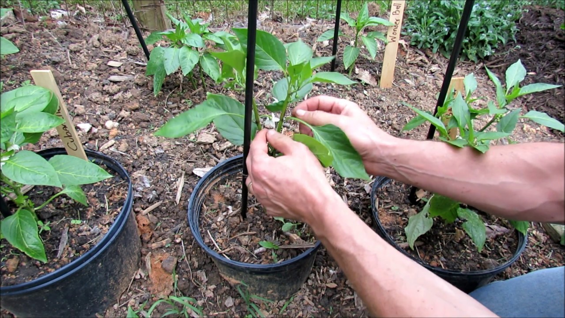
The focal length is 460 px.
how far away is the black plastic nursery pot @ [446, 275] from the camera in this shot That's 801 mm.
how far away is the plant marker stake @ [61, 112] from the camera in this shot That's 782 mm.
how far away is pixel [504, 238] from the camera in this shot That's 881 mm.
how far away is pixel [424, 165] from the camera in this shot That's 744 mm.
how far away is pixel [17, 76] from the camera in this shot That's 1107 mm.
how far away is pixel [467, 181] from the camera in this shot That's 712 mm.
